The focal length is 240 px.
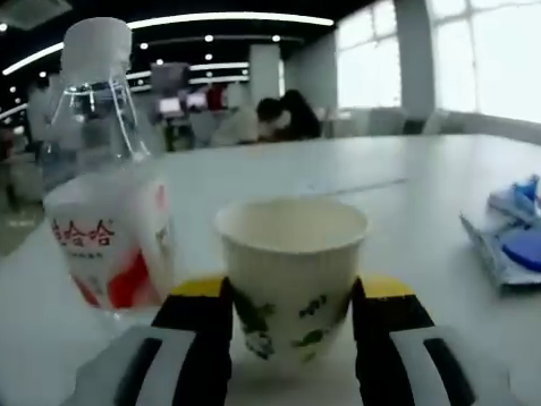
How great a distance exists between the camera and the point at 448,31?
1.596 metres

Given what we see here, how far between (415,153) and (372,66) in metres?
3.303

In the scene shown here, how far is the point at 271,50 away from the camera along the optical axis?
4.934 meters

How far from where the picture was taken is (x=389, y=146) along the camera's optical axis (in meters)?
0.767

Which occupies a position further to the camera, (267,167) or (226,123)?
(226,123)

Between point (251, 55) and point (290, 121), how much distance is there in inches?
144.71

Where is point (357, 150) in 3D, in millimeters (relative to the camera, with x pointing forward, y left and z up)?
(726, -281, 167)

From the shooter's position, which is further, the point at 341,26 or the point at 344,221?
the point at 341,26

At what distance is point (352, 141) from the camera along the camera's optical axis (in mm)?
921

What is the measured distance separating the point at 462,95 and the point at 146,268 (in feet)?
9.555

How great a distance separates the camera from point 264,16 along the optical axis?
3100 mm

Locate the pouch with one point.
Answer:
[534, 247]

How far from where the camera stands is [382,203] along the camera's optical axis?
319 mm

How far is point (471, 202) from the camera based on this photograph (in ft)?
0.914

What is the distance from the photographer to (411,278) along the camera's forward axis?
167 mm

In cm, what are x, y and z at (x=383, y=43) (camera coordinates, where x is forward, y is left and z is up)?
(266.6, -164.4, 230.3)

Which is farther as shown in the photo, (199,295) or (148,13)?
(148,13)

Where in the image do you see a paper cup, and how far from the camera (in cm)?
(293, 270), 8.0 cm

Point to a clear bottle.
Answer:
(104, 202)

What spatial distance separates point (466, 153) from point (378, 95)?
3031 mm
